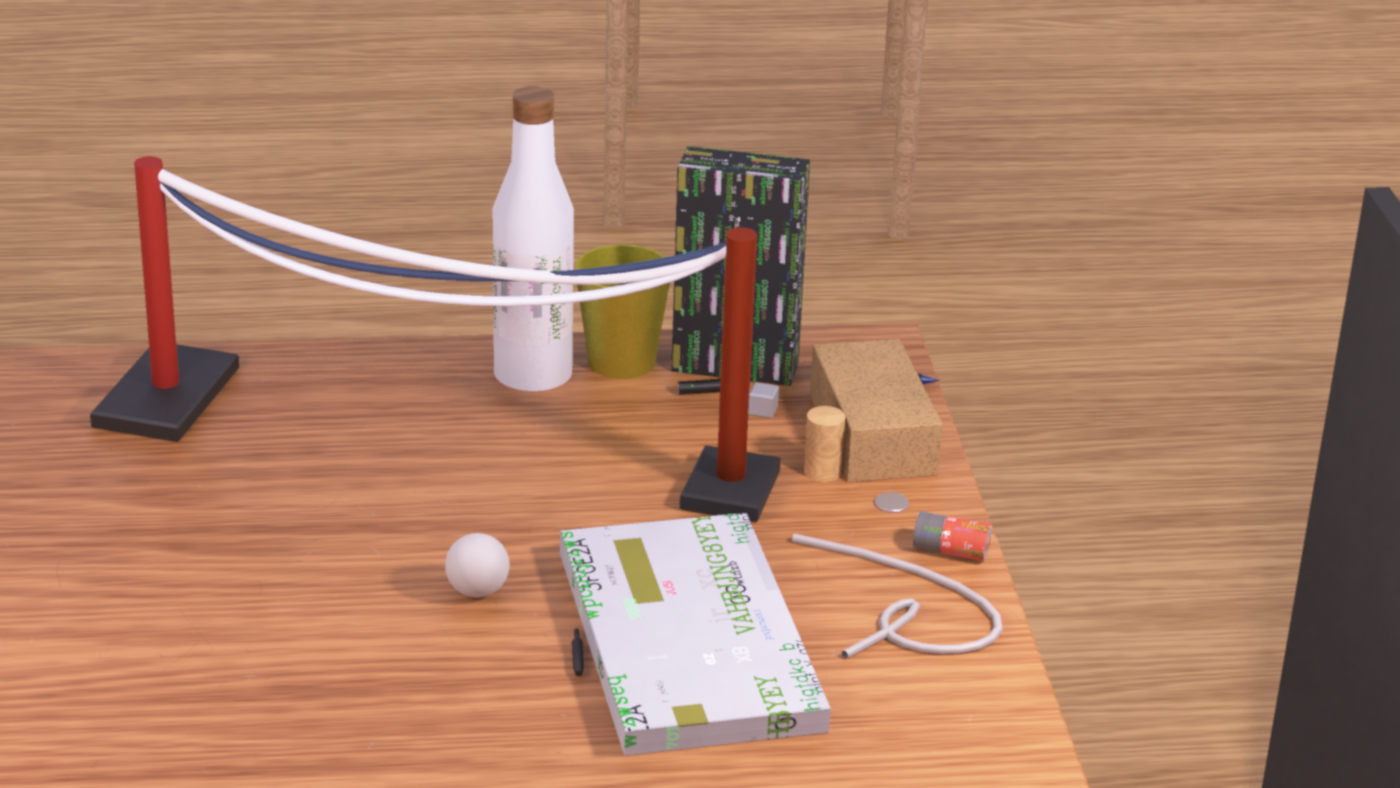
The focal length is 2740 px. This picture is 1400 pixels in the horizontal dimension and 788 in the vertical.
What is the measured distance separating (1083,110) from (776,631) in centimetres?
235.7

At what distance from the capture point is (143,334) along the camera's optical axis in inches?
131.98

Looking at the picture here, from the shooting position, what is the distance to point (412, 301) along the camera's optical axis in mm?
3446

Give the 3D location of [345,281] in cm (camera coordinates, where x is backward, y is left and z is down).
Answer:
(-195.1, 25.3, -8.0)

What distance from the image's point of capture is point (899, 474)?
198.0 centimetres

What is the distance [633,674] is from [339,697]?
18.7 cm

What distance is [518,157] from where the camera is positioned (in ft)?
6.542

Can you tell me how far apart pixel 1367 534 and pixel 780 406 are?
0.505 m

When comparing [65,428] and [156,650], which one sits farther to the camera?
[65,428]

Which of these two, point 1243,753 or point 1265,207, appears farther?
point 1265,207

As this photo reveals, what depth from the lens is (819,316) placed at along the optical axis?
344.5 cm

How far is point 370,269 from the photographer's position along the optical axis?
6.366 ft

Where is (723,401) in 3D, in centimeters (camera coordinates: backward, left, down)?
(-191.3, -1.6, 0.5)

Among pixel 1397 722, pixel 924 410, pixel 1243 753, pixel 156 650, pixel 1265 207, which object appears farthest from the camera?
pixel 1265 207

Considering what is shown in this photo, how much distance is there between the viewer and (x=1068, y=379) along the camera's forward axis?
3329 millimetres

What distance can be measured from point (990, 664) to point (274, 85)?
243.1cm

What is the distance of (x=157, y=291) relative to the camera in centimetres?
198.9
